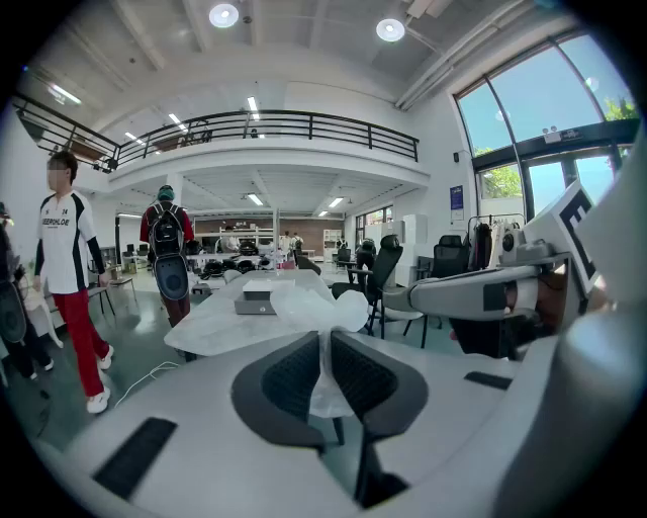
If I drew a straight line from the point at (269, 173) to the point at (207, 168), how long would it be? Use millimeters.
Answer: 1387 millimeters
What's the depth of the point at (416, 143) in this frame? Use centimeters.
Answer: 291.6 centimeters
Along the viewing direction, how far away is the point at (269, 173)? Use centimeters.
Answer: 320.7 centimeters
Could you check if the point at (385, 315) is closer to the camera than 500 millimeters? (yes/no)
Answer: no
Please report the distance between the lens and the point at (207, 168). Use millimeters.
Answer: 2173 millimeters
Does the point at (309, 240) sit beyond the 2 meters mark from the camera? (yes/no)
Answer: yes
